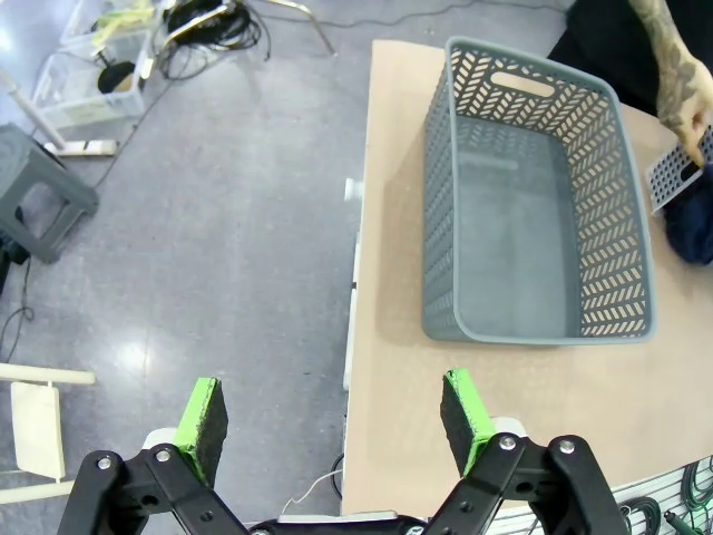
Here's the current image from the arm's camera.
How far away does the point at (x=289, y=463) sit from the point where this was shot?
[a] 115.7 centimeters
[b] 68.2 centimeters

[a]

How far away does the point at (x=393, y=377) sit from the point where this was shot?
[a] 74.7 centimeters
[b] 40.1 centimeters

[b]

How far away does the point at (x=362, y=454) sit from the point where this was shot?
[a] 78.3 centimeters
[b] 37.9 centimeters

[b]

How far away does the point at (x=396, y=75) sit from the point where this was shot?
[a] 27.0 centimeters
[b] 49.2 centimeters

[b]

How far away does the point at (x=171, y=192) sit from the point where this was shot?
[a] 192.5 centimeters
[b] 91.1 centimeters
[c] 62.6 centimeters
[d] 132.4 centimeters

[d]

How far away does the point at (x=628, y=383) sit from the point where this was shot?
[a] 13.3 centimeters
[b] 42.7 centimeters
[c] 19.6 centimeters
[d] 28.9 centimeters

[b]

